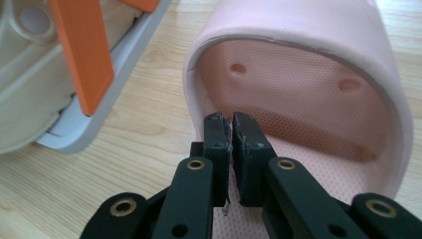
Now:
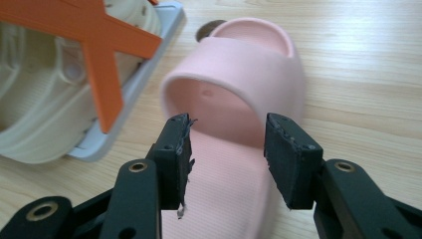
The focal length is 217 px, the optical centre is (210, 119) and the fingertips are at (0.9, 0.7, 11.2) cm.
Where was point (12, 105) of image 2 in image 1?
out of view
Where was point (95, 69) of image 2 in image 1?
[68, 20]
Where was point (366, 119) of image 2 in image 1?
out of view
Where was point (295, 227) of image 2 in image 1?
out of view
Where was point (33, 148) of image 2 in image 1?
out of view
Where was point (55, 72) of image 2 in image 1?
[3, 20]
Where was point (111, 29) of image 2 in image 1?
out of view
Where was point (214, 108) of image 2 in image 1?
[246, 88]
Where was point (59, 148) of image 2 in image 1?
[23, 134]
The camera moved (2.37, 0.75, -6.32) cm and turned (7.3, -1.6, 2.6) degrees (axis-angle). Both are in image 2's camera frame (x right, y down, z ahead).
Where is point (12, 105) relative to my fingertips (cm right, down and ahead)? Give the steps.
In image 1: out of view, so can't triangulate
Estimated depth ≈ 22.8 cm
Right of the camera ≈ -21.0 cm
Down from the camera ≈ -1.5 cm
Offset = (right, down, depth) − fingertips = (-21.0, -1.5, 22.8) − (0.9, 0.7, 11.2) = (-21.9, -2.2, 11.6) cm
Between the fingers? no
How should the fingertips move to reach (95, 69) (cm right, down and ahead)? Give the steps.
In image 1: (68, 20)
Lens distortion: small
Corrected for the turn = (68, 20) rotated by (-7.3, 1.6, -2.6) degrees = (79, 59)
Shift in x = 79 − 95 = -16 px
Pixels from centre = 79 − 210 = -131 px
Depth = (focal length × move right − pixels from centre × move ahead) ÷ shift = (217 × 2.37 − (-131) × (-6.32)) ÷ (-16) = (514.29 − 827.92) ÷ (-16) = -313.63 ÷ (-16) = 19.6 cm
Right of the camera = (x − centre x) × depth ÷ focal length = (95 − 210) × 19.6 ÷ 217 = -10.4 cm
Down from the camera = (y − centre y) × depth ÷ focal length = (69 − 119) × 19.6 ÷ 217 = -4.5 cm
Offset = (right, down, depth) − fingertips = (-10.4, -4.5, 19.6) − (0.9, 0.7, 11.2) = (-11.3, -5.2, 8.4) cm
Between the fingers? no
